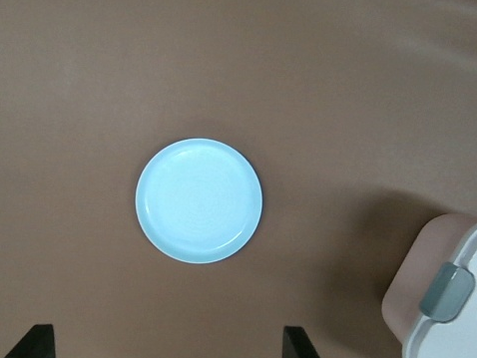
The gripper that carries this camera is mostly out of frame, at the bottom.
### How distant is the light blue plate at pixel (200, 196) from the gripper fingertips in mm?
421 mm.

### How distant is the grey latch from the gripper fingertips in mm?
394 mm.

